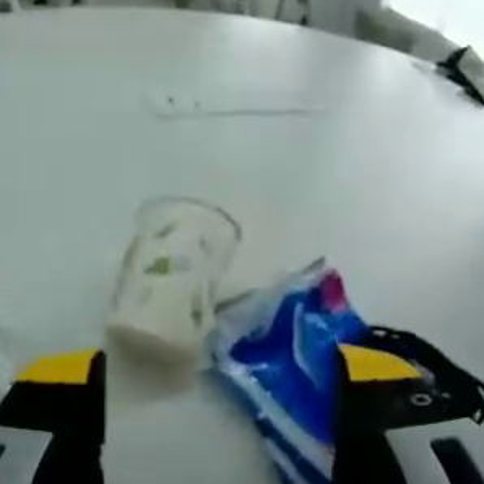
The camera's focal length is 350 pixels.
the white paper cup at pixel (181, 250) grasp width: 5.1 cm.
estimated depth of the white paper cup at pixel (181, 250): 18.1 cm.
